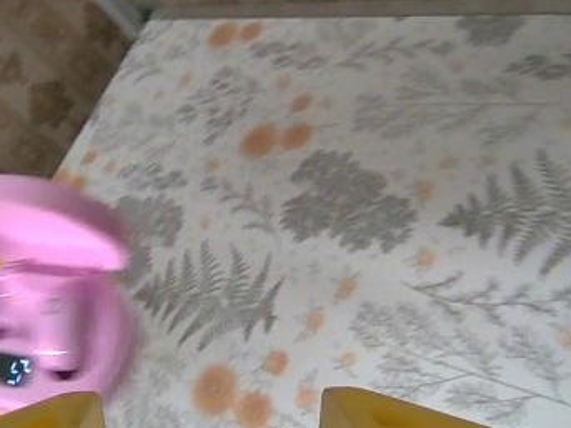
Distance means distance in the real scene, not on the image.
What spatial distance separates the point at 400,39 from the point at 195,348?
0.337m

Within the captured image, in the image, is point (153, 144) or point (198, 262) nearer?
point (198, 262)

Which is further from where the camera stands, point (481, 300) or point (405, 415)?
point (481, 300)

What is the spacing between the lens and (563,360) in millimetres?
423

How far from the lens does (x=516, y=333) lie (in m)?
0.443

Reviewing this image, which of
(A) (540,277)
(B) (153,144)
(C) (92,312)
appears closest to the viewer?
(C) (92,312)

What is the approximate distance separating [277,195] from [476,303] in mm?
202

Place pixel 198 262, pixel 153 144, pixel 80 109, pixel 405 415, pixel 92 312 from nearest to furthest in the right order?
pixel 405 415, pixel 92 312, pixel 198 262, pixel 153 144, pixel 80 109

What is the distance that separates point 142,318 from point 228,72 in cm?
28.5

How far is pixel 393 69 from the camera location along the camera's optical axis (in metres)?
0.599

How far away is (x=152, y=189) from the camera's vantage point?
0.672m

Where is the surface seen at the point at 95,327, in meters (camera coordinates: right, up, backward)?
(-0.048, -0.028, -0.161)

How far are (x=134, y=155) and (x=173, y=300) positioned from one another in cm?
20.4

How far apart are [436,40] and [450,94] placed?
64 mm

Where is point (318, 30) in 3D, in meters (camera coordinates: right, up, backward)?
(0.034, 0.190, -0.672)

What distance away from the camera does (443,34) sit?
1.940ft

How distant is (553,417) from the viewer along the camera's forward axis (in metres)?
0.411

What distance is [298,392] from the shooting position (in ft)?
1.610

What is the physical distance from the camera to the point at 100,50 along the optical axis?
0.874 meters

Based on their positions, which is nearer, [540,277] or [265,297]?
[540,277]

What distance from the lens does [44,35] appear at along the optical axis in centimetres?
80.0

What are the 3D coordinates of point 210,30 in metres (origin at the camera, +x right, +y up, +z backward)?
(-0.090, 0.219, -0.761)

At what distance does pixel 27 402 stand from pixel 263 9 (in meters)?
0.653
